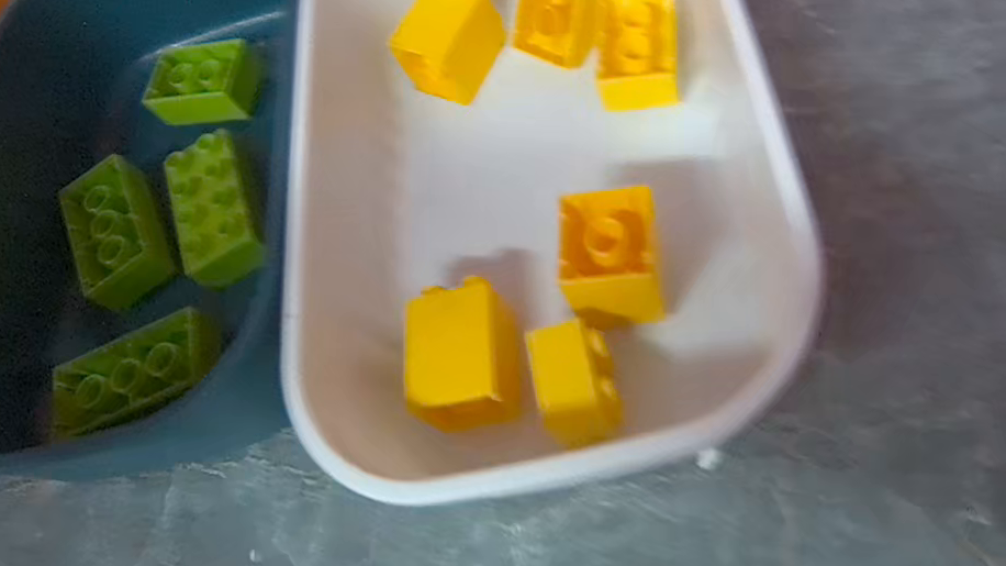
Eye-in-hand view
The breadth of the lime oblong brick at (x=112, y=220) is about 4.4 cm.
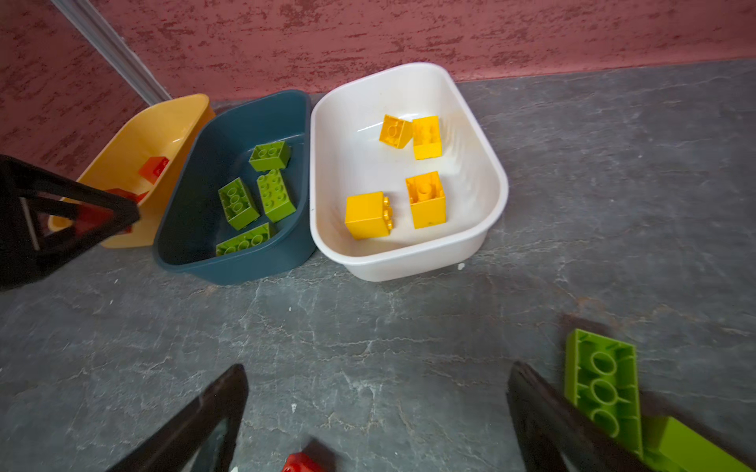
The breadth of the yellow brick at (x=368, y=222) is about 4.6 cm.
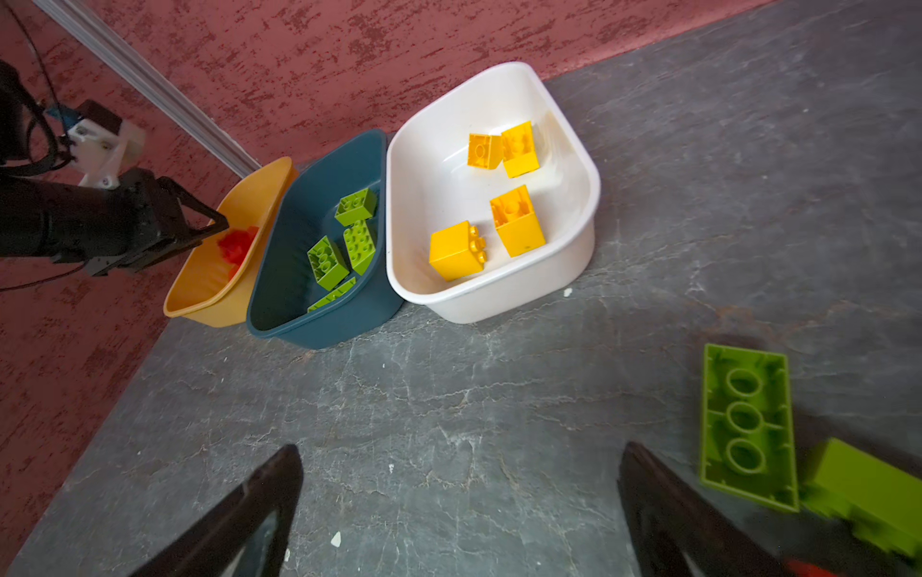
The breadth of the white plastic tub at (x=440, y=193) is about 16.4 cm.
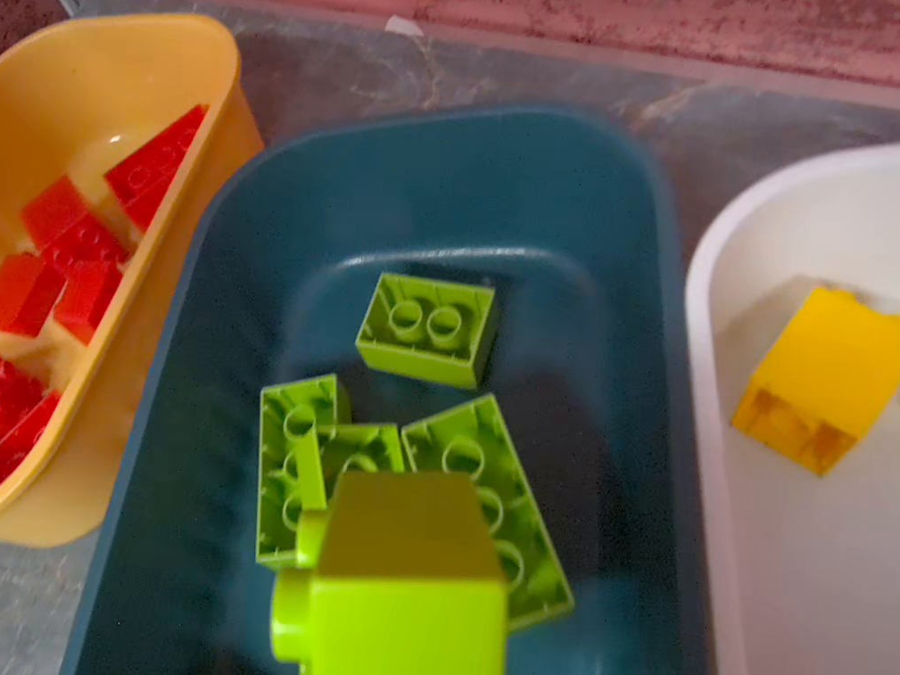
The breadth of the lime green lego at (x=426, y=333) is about 5.1 cm.
